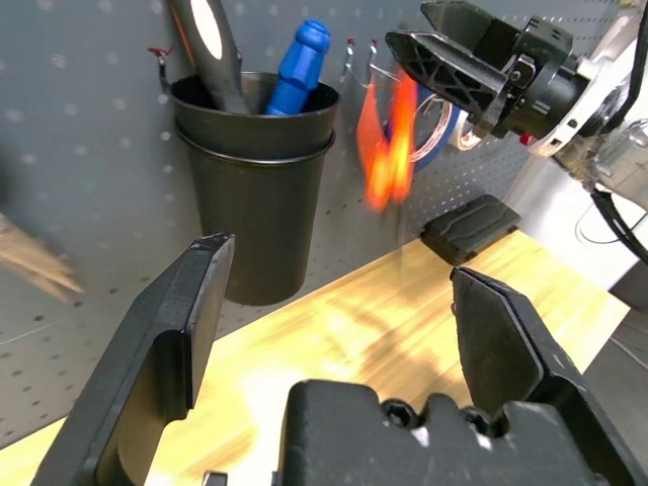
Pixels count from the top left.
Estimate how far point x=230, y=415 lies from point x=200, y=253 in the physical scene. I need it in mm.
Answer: 331 millimetres.
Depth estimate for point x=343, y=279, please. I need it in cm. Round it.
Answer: 55 centimetres.
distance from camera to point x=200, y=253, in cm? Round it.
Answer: 10 centimetres.
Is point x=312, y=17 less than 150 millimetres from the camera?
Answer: No.
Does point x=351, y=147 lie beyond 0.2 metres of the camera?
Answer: Yes.
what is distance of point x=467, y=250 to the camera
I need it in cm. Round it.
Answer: 60 centimetres.
